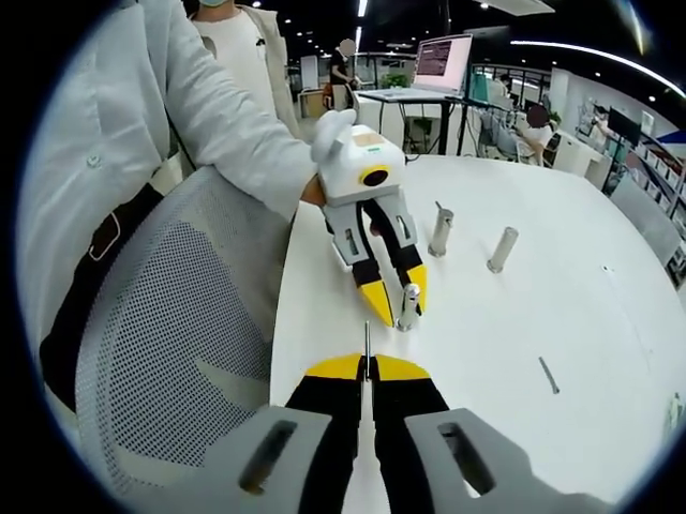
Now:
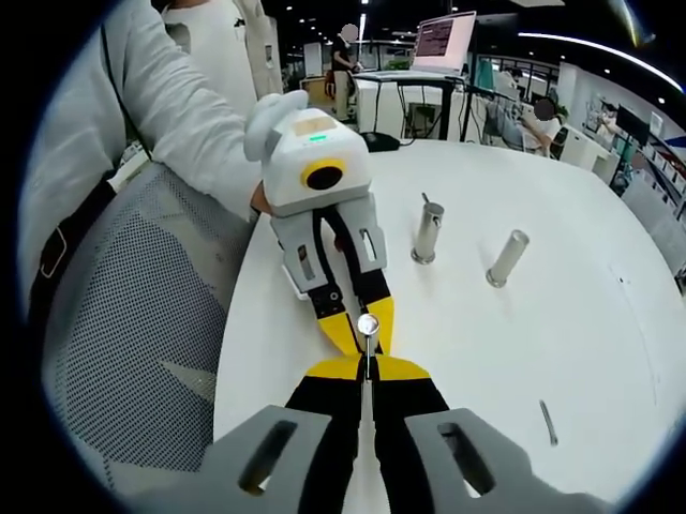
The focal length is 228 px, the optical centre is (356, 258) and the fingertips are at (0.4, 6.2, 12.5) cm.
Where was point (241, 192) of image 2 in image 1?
[292, 188]
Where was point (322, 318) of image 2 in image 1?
[364, 284]
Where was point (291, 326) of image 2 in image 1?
[329, 304]
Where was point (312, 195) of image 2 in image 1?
[363, 190]
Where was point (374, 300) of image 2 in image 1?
[410, 268]
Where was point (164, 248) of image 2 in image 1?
[203, 249]
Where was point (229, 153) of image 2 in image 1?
[281, 156]
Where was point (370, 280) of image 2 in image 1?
[405, 254]
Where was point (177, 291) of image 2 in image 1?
[212, 292]
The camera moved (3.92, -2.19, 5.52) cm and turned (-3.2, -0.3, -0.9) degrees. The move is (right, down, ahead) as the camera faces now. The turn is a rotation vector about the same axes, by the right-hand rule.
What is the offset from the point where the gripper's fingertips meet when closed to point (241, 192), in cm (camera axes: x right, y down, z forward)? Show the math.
Same point in image 1: (292, 188)
Lens distortion: too large to triangulate
Depth ≈ 21.7 cm
Right of the camera ≈ -12.4 cm
Down from the camera ≈ -7.2 cm
Offset = (right, down, depth) − fingertips = (-12.4, -7.2, 21.7) − (0.4, 6.2, 12.5) = (-12.8, -13.4, 9.2) cm
Between the fingers? no
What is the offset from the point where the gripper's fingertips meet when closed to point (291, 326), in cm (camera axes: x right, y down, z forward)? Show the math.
Same point in image 1: (329, 304)
Lens distortion: too large to triangulate
Depth ≈ 19.3 cm
Right of the camera ≈ -5.9 cm
Down from the camera ≈ 6.1 cm
Offset = (right, down, depth) − fingertips = (-5.9, 6.1, 19.3) − (0.4, 6.2, 12.5) = (-6.3, -0.1, 6.8) cm
Between the fingers? no
